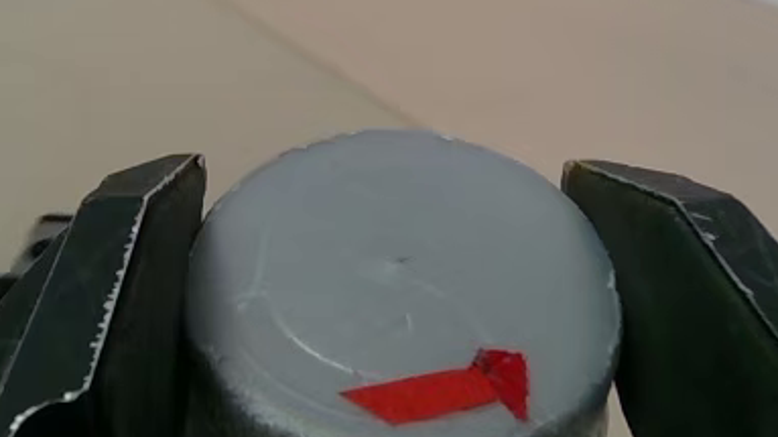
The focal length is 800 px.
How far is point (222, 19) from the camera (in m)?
0.51
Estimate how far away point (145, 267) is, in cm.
7.1
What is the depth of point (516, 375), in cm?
7.2
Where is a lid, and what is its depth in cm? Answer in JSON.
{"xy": [401, 301], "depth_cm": 7.8}
